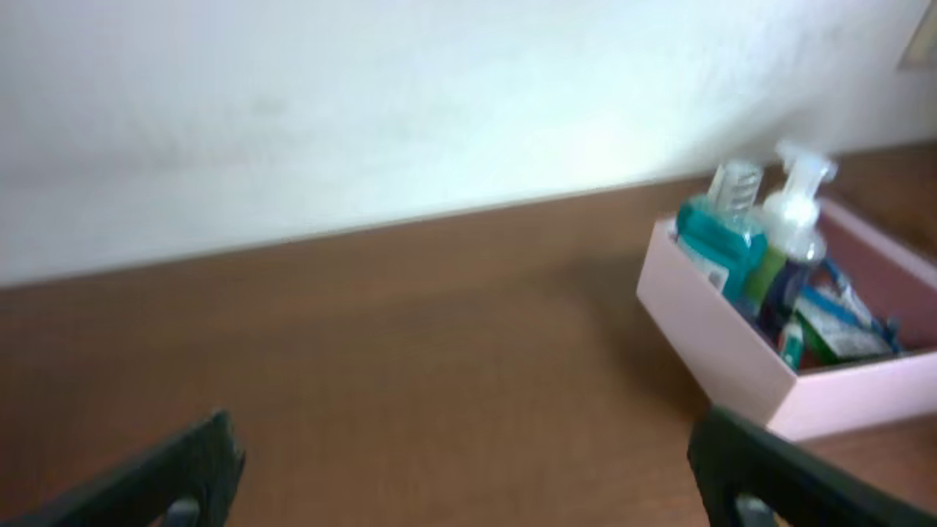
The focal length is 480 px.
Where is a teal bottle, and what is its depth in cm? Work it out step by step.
Position in the image: (721, 234)
Edges: (679, 240), (763, 234)
Size in the image = sqrt((763 - 679)^2 + (240 - 234)^2) = 84 px
Physical size: about 6.6 cm
Depth = focal length * physical size / size in the image = 480 * 6.6 / 84 = 37.7 cm
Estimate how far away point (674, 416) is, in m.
0.398
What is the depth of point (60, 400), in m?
0.426
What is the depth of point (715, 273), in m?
0.400
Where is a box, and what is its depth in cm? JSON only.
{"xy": [822, 401], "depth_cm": 33.5}
